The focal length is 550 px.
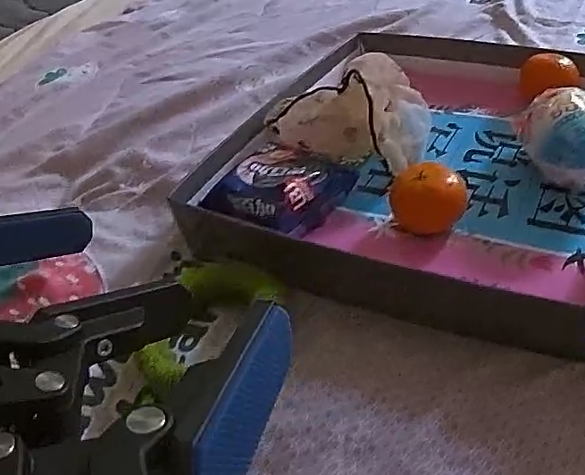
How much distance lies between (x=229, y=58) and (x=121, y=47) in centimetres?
15.1

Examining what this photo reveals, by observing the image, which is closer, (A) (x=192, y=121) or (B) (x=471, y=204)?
(B) (x=471, y=204)

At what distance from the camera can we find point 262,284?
249 mm

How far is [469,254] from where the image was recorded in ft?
0.830

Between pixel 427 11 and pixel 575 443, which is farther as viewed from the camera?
pixel 427 11

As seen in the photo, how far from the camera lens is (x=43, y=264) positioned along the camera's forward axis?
1.023 ft

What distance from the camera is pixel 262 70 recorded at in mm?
435

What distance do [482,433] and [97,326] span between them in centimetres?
13.8

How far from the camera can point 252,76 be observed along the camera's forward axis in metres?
0.431

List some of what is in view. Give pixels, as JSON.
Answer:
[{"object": "ring", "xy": [225, 282]}]

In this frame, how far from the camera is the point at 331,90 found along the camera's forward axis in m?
0.306

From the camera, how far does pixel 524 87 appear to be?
0.332 metres

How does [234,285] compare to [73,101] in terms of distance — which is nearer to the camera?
[234,285]

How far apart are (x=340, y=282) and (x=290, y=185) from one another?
0.197ft

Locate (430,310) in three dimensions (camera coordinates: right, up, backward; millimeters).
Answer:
(57, -31, -224)

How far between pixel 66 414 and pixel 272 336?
5.2 centimetres

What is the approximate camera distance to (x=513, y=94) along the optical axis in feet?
1.154

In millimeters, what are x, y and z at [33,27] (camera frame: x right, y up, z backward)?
(-399, 281, -701)
